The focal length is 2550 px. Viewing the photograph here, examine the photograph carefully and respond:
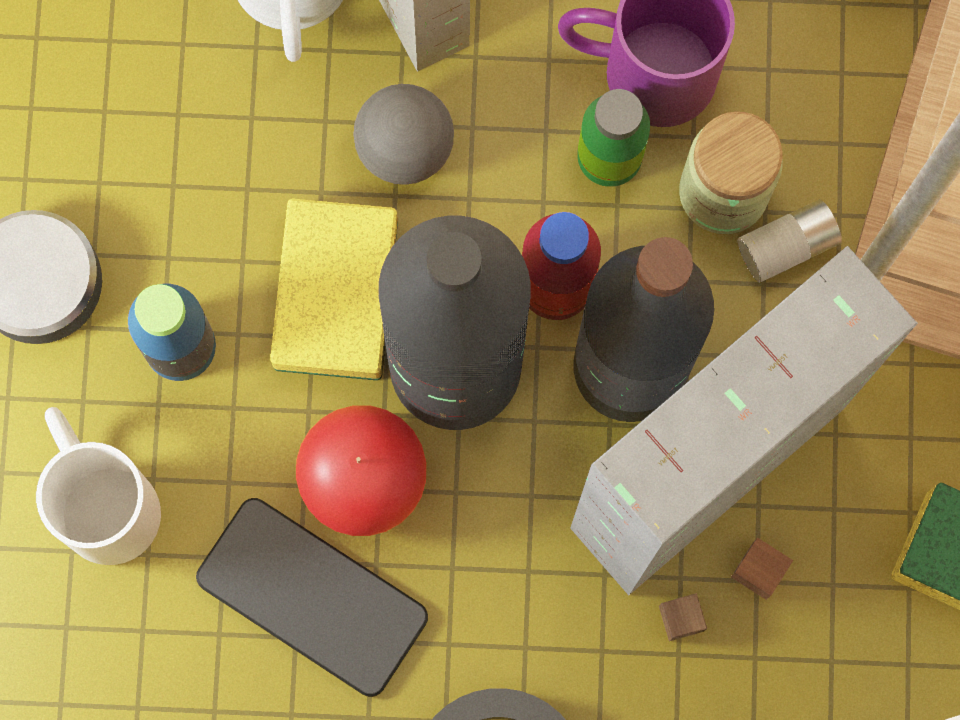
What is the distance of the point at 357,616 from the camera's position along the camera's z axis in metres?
1.657

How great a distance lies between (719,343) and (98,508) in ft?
1.394

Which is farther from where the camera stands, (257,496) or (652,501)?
(257,496)

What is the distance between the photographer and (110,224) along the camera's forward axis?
171.4cm

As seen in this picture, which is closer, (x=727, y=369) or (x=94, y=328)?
(x=727, y=369)

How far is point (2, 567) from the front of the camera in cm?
167.0

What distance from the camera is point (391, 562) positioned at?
5.486 feet

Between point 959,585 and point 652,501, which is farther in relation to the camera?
point 959,585

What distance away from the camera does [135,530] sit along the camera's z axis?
5.244 ft

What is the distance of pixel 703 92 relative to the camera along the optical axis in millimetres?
1675

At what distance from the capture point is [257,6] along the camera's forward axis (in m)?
1.707

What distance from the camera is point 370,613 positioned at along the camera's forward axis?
1.657 m

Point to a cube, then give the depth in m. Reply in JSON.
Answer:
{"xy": [762, 568], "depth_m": 1.645}

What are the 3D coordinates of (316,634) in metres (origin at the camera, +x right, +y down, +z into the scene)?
(-0.106, 0.178, 1.655)

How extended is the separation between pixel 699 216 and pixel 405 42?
231mm

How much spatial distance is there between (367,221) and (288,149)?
0.085 m

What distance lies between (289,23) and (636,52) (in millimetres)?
243

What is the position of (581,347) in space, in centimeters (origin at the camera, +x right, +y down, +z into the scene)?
(6.4, -0.8, 159.6)
